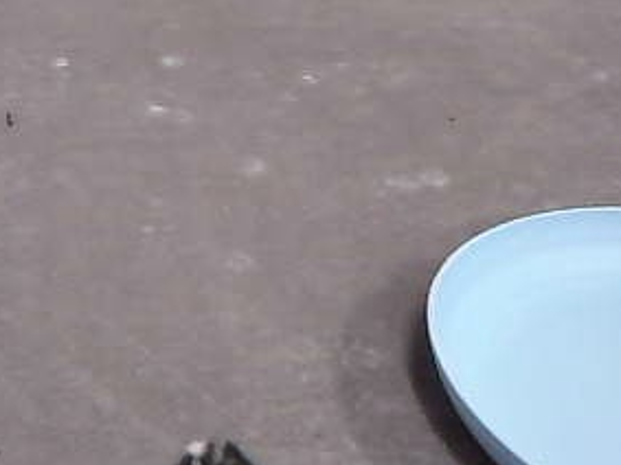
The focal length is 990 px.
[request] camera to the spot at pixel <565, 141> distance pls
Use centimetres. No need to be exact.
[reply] Depth: 54 cm.
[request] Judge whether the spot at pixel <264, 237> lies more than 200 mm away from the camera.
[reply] Yes
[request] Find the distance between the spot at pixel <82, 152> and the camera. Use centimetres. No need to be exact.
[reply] 47 cm from the camera.
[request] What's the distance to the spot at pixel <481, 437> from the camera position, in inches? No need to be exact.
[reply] Its depth is about 12 in.
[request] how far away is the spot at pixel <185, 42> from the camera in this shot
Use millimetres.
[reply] About 616 mm from the camera.
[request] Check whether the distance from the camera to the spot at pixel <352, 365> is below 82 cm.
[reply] Yes
